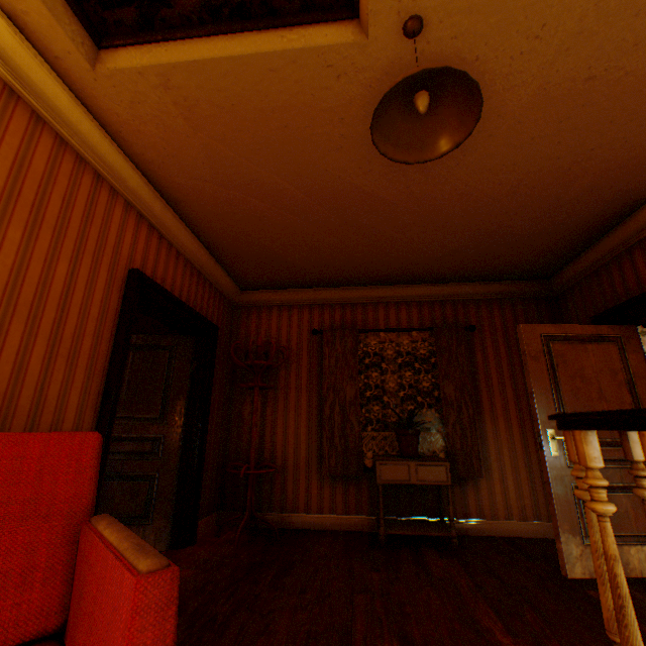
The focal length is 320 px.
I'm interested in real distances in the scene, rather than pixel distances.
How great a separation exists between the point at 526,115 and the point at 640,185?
152 cm

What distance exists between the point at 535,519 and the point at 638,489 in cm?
293

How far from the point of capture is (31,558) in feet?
3.61

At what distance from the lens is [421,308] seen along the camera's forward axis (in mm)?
4719

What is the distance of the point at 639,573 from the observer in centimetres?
276

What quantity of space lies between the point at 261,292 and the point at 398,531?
3.52 meters

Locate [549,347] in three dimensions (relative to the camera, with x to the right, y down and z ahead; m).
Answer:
(2.35, 0.26, 3.35)

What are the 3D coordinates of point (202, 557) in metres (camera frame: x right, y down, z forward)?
(-1.15, 2.25, 3.09)

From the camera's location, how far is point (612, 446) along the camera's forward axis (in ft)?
10.1

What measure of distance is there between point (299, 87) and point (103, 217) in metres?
1.69

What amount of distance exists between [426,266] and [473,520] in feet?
10.3

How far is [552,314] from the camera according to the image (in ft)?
14.7

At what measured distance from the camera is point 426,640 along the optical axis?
191cm

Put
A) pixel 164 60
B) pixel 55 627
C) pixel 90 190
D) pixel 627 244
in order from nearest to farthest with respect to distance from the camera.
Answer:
pixel 55 627 < pixel 164 60 < pixel 90 190 < pixel 627 244

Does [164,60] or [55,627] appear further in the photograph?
[164,60]

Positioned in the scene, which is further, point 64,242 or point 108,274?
point 108,274

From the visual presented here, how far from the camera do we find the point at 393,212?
316 centimetres

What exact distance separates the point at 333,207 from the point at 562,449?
316 cm

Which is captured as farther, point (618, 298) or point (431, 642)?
point (618, 298)

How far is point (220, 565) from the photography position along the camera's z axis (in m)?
2.92

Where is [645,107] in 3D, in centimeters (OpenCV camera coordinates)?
(211, -141, 211)

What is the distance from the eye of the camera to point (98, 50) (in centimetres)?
190

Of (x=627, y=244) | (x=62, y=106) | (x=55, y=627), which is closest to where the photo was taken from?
(x=55, y=627)
